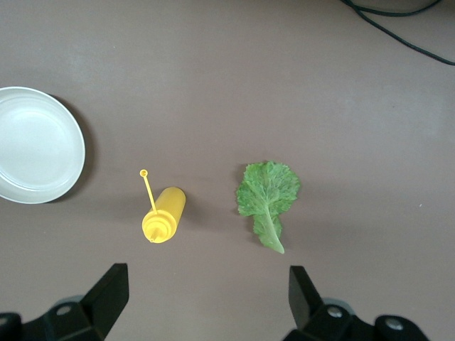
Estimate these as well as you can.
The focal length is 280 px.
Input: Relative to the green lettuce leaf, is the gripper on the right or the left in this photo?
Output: left
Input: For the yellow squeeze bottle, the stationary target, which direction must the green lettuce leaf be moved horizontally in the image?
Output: left
